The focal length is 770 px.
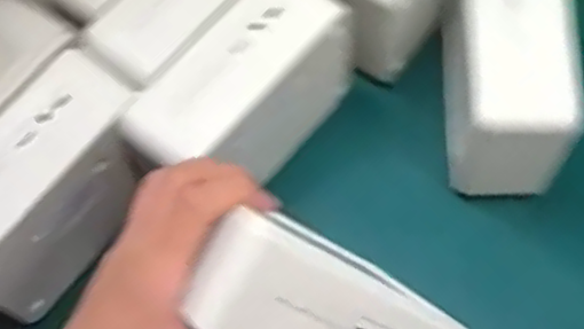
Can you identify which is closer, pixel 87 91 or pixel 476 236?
pixel 87 91

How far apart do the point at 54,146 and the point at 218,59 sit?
101 millimetres

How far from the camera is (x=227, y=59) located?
17.10 inches

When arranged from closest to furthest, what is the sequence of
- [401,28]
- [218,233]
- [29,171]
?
[218,233] → [29,171] → [401,28]

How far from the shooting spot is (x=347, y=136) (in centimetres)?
53.1

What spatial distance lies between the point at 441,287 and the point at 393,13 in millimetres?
205

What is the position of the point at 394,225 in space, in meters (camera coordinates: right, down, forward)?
(0.073, 0.043, 0.548)

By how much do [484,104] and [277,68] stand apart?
0.377 ft

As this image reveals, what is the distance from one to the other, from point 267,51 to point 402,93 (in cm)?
12.6

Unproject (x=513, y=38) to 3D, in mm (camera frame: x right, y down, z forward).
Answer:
(122, -70, 424)

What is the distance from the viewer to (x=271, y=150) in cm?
50.0

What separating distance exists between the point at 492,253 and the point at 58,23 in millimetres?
325

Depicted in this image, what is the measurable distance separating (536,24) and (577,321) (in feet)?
0.720

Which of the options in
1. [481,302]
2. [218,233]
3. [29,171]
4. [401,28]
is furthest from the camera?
[481,302]

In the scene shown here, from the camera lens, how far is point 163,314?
33.5 centimetres

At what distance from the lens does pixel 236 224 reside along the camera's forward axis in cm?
33.3

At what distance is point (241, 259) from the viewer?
324 millimetres

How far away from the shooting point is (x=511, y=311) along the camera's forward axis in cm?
53.9

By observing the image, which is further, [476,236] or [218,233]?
[476,236]

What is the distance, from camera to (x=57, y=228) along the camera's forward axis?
442mm

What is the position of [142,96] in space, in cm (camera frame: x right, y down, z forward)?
(-8.2, -3.7, 43.0)

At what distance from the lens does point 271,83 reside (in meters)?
0.427

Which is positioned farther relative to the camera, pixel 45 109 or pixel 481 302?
pixel 481 302
